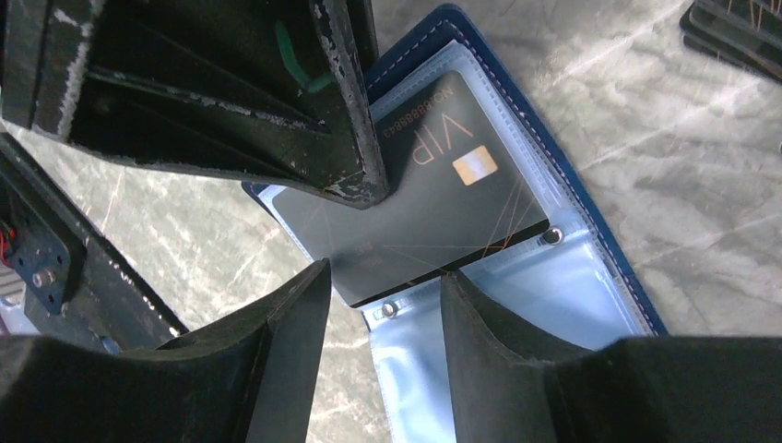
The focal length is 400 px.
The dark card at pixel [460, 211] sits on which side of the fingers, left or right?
Hmm, right.
